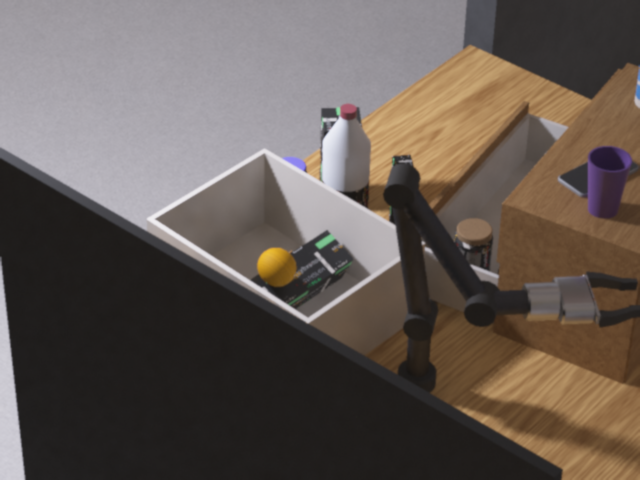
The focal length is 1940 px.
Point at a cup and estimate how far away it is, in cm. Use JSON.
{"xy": [607, 180], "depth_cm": 323.1}
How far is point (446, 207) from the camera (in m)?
3.60
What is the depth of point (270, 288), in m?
3.46
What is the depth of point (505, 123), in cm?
376.7
